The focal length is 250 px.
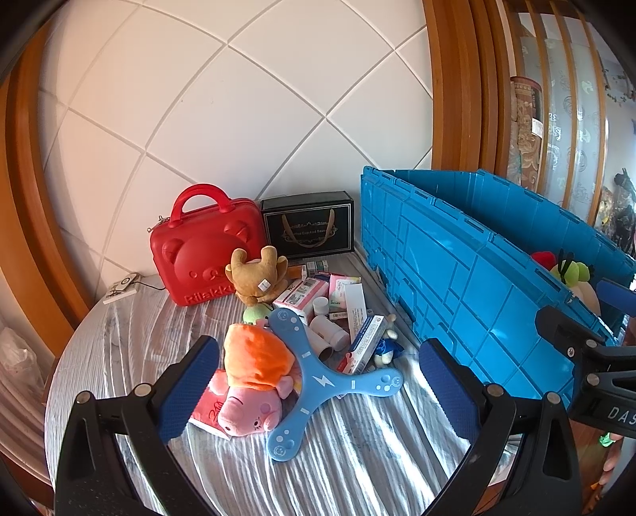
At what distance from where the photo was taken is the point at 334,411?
0.361 meters

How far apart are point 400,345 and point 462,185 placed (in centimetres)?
48.8

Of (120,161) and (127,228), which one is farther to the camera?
(127,228)

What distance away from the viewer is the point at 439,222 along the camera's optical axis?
29.3 centimetres

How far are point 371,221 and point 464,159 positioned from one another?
649 millimetres

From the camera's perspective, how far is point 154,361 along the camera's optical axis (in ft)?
1.446

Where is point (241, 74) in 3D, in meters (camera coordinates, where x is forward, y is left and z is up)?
(0.534, 0.223, 0.582)

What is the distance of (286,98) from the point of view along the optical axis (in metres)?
0.621

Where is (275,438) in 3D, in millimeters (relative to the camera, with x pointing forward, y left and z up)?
(302, 62, -259)

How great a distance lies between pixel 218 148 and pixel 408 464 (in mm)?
885

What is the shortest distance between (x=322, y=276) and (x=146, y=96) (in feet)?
2.524

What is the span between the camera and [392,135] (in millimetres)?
786

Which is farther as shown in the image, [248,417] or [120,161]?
[120,161]

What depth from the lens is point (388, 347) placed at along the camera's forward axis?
41.9 centimetres

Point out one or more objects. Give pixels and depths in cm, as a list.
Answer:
- boomerang (318, 373): 37.2 cm
- pig toy (250, 401): 30.3 cm

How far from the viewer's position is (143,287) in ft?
2.245

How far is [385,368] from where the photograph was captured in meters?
0.393

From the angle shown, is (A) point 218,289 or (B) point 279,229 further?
(B) point 279,229
